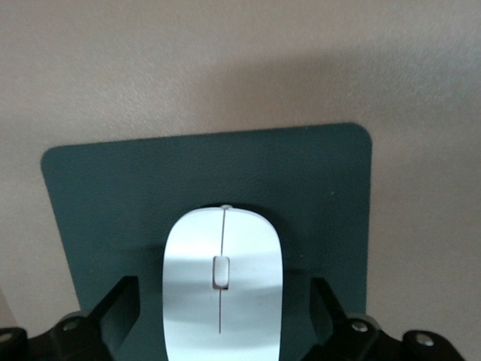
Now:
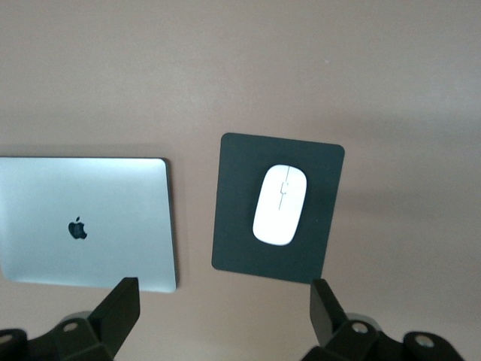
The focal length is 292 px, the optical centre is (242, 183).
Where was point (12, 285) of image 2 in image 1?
out of view
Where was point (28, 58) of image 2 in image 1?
out of view
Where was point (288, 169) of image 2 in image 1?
[222, 218]
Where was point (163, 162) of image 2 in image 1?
out of view
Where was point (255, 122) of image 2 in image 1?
[107, 103]
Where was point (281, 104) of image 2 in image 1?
[163, 37]
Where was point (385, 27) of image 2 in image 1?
out of view
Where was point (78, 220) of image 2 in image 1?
out of view
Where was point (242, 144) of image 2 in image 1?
[93, 170]
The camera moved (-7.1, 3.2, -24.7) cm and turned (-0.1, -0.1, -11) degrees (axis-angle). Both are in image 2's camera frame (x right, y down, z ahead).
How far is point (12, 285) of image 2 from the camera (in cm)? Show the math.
Same point in image 1: out of view, so can't triangulate
Depth ≈ 50.1 cm
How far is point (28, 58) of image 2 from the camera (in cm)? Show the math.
Same point in image 1: out of view, so can't triangulate
Depth ≈ 39.9 cm
